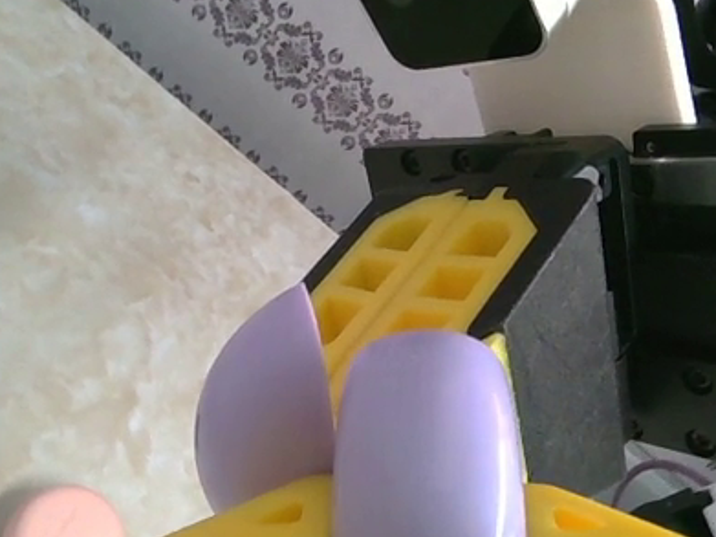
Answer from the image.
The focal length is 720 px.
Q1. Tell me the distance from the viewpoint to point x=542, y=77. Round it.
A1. 0.16 metres

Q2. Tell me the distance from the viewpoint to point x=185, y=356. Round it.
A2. 0.45 metres

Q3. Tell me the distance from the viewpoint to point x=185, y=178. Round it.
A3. 0.57 metres

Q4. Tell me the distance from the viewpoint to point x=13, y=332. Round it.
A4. 0.39 metres

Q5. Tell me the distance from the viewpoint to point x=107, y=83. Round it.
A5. 0.58 metres

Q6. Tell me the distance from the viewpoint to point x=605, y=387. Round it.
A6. 0.13 metres

